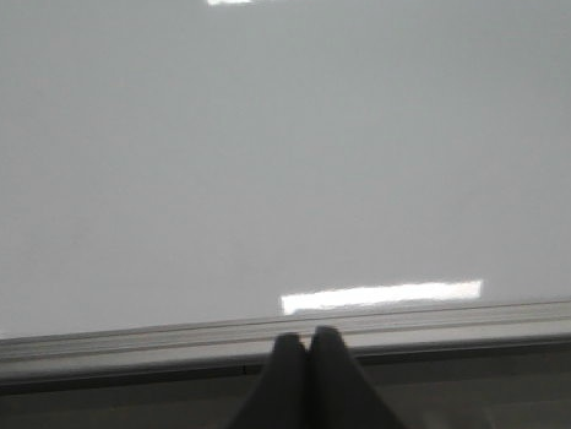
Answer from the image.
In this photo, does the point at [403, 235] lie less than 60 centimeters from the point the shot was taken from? Yes
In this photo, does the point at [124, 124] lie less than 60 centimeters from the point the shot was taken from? Yes
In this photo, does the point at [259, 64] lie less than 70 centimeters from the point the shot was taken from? Yes
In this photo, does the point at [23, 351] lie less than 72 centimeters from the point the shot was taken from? Yes
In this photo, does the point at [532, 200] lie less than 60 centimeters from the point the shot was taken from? Yes
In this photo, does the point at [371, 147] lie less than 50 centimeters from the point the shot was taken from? Yes
